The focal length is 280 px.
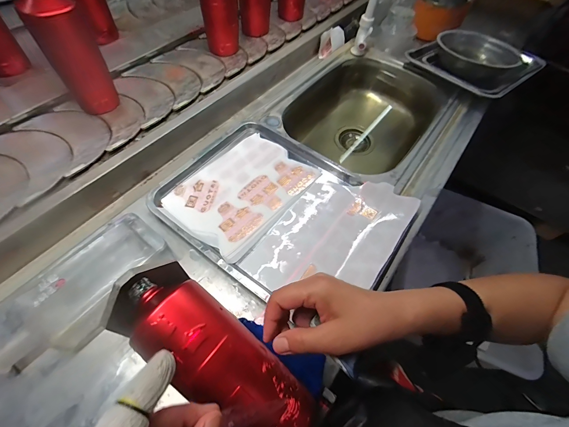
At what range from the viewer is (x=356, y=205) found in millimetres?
492

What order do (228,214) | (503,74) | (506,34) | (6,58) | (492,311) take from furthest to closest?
(506,34), (503,74), (6,58), (228,214), (492,311)

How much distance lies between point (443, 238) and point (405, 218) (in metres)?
0.90

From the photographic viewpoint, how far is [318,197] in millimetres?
507

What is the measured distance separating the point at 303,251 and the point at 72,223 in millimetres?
397

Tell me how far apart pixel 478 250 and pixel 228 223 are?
1.13 m

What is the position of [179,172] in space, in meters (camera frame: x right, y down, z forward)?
(-0.190, -0.074, 0.504)

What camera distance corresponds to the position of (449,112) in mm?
667

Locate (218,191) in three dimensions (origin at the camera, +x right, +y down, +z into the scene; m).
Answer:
(-0.118, -0.040, 0.498)

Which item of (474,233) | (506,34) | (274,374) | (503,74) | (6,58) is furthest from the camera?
(474,233)

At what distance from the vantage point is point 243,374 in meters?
0.25

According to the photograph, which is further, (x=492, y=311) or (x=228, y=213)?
(x=228, y=213)

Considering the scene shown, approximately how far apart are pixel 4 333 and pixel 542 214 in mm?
1834

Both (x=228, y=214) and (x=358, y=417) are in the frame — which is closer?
(x=358, y=417)

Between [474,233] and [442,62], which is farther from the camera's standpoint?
[474,233]

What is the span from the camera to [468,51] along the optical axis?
76.2 cm

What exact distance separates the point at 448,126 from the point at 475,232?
67.5 centimetres

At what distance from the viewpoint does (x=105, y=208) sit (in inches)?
20.02

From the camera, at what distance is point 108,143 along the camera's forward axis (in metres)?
0.52

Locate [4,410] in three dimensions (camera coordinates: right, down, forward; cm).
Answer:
(-32.8, 23.0, 32.6)

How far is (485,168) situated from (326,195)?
123.6 cm

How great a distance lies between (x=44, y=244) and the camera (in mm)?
457

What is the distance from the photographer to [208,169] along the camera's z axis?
1.713 feet
